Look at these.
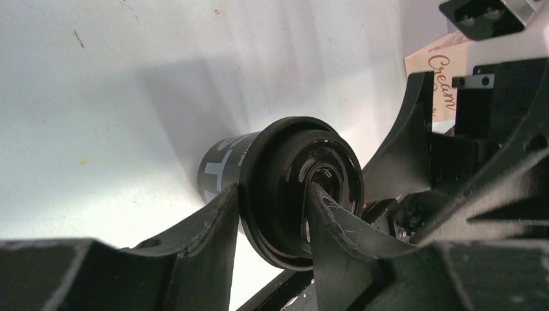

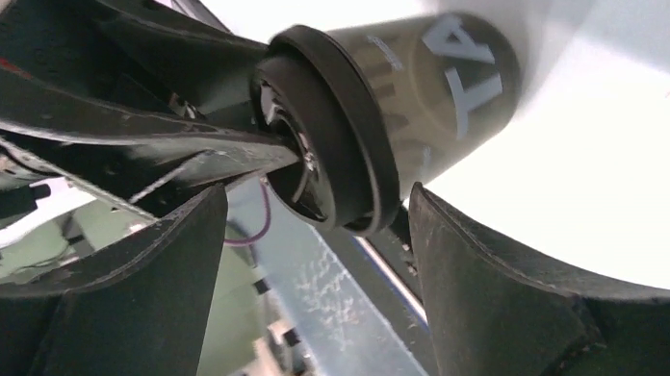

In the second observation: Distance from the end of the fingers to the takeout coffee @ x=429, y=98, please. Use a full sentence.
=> The Euclidean distance from the gripper fingertips to the takeout coffee @ x=429, y=98 is 0.054 m.
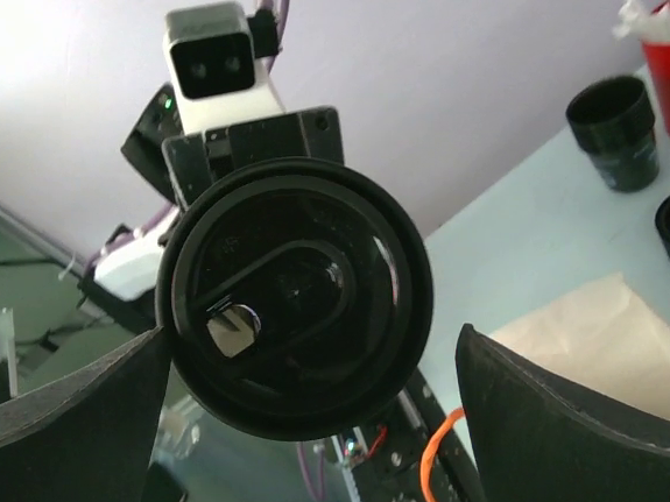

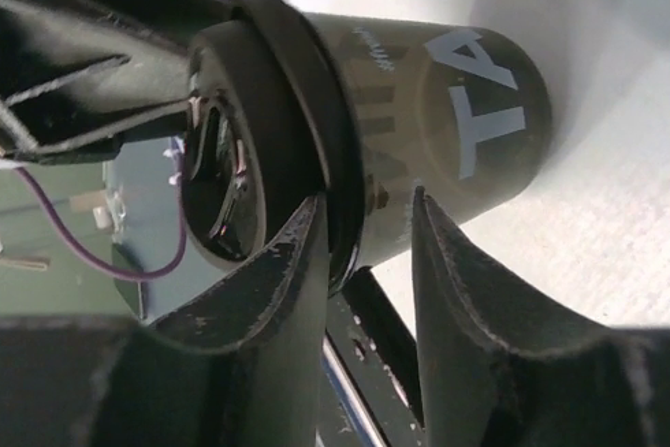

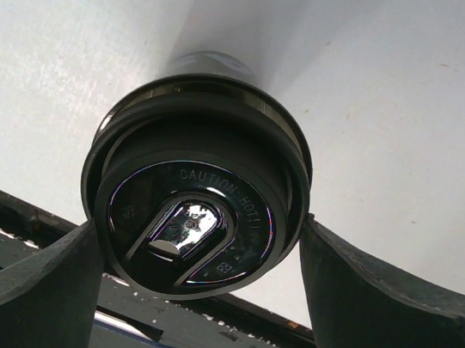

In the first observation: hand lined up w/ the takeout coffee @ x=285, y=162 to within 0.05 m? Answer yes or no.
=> yes
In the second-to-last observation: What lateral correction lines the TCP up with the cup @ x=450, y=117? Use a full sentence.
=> The left-right offset of the cup @ x=450, y=117 with respect to the end effector is 0.022 m to the right.
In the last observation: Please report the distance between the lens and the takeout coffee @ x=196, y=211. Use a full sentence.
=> Judging by eye, the takeout coffee @ x=196, y=211 is 0.131 m from the camera.
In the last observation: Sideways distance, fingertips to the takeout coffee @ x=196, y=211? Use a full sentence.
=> The left/right displacement of the takeout coffee @ x=196, y=211 relative to the tool tip is 0.002 m to the left.
